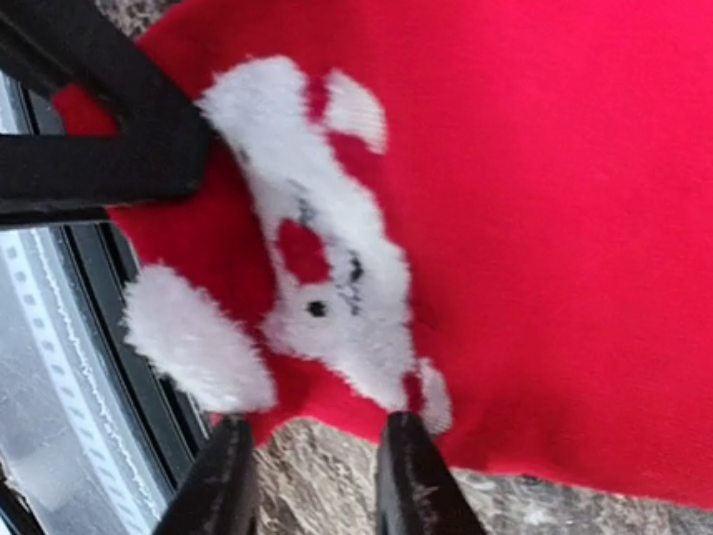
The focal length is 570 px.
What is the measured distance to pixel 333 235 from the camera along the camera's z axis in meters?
0.09

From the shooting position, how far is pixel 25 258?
20.0cm

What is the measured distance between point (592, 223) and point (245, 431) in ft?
0.17

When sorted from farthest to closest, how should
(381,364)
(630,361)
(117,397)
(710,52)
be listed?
(117,397) → (381,364) → (630,361) → (710,52)

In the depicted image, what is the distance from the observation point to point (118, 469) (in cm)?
21.8

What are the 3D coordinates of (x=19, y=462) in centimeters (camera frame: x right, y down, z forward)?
(-29.9, 18.0, 42.9)

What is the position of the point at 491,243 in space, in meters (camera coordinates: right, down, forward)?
(0.018, -0.003, 0.075)

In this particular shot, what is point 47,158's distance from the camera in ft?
0.23

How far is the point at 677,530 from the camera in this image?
76 millimetres

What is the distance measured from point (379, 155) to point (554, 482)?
0.06 metres

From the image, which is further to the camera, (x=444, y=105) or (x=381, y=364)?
(x=381, y=364)

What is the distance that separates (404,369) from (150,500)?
16.4cm

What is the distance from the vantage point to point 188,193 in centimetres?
8.8

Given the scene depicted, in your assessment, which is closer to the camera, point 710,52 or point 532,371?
point 710,52

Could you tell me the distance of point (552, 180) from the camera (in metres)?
0.07

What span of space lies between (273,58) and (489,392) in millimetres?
60

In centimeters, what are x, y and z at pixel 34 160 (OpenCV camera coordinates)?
(-4.4, -1.4, 6.9)

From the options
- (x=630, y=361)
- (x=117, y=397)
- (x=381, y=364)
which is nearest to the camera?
(x=630, y=361)

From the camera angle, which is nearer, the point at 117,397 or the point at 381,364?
the point at 381,364

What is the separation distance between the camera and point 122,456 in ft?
0.68

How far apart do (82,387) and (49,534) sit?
45.2cm

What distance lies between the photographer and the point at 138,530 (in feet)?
0.79

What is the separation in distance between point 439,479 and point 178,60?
0.07m
